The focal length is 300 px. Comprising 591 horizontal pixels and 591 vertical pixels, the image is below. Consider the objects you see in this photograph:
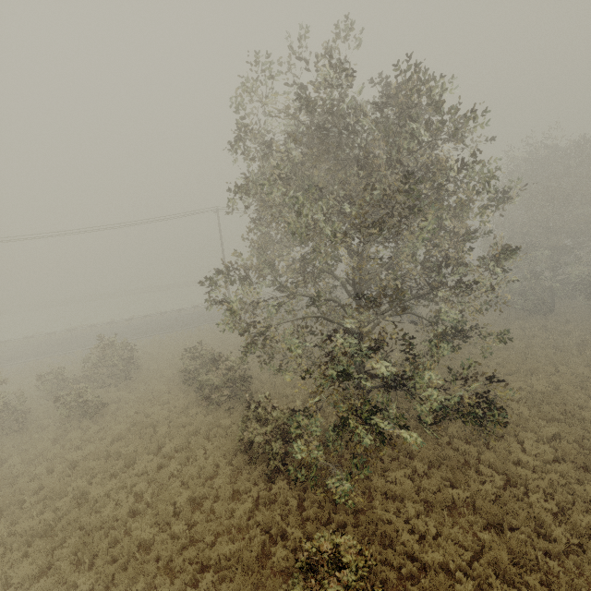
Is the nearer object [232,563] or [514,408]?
[232,563]

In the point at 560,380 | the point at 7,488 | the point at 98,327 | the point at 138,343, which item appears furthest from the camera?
the point at 98,327

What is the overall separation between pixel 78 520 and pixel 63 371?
42.0ft

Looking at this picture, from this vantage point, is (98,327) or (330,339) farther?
(98,327)

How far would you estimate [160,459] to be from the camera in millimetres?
12977

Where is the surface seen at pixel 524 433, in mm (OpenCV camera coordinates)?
(9422, 5668, 12133)

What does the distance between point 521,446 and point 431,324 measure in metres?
5.68

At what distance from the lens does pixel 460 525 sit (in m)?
9.12

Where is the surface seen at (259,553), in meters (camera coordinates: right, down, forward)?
(-1.05, 7.62, 8.73)

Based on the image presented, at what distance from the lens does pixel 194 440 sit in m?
14.1

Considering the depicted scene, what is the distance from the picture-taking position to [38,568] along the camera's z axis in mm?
8750

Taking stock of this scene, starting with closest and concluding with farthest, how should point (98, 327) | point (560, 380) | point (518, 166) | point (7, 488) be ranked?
point (7, 488)
point (560, 380)
point (518, 166)
point (98, 327)

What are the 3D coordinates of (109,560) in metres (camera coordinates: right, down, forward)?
(-5.69, 8.12, 9.04)

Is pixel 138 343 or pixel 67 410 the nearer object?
pixel 67 410

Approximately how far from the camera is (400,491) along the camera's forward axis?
400 inches

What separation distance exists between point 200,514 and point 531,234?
32.0 m

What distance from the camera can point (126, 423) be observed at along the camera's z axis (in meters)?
16.0

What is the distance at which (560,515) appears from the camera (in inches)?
341

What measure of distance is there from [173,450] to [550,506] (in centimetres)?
1402

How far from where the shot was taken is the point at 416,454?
11594 mm

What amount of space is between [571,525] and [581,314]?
77.2 feet
